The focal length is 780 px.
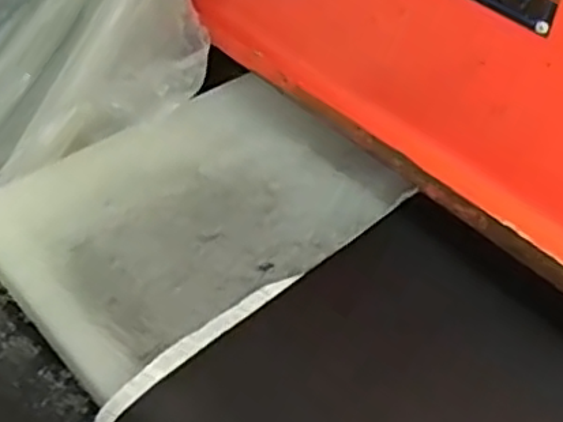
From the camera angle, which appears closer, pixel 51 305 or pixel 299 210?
pixel 51 305

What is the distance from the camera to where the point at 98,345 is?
552mm

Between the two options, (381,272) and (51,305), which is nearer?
(51,305)

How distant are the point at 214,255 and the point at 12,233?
0.157 metres

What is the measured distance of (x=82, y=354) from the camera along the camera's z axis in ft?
1.800

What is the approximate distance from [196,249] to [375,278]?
0.482 feet

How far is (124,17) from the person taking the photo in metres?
0.672

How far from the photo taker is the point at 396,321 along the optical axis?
63.4 cm

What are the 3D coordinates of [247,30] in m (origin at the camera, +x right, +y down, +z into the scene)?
(-0.030, -0.163, 0.685)

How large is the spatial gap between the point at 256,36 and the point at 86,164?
0.186 metres

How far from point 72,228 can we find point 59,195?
0.036 meters

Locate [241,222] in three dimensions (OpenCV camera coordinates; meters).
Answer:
(-0.032, 0.009, 0.640)

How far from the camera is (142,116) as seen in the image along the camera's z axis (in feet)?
2.273

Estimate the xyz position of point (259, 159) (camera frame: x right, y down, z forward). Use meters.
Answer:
(-0.019, -0.046, 0.687)

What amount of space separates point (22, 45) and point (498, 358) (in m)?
0.500

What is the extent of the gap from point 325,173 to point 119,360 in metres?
0.248

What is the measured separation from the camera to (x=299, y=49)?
2.235 ft

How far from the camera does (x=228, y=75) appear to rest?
757mm

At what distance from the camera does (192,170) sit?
0.668 m

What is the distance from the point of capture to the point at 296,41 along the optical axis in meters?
0.678
